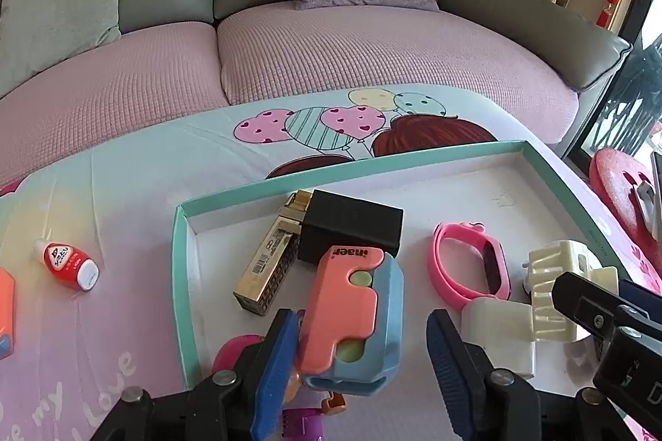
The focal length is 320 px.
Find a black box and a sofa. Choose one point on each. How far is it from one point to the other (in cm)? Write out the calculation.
Black box: at (351, 222), depth ≈ 16.2 cm
Sofa: at (341, 50), depth ≈ 41.6 cm
Offset across the image ≈ 26.9 cm
Depth offset = 41.6 - 16.2 = 25.4 cm
Total distance = √(offset across the image² + depth offset²) = √(26.9² + 25.4²) = 37.0 cm
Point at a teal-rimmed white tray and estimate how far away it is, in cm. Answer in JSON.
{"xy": [180, 274], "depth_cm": 15.6}
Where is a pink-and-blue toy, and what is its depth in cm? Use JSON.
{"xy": [357, 320], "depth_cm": 12.4}
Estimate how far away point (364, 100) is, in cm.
32.3
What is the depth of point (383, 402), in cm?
15.0
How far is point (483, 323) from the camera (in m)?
0.15
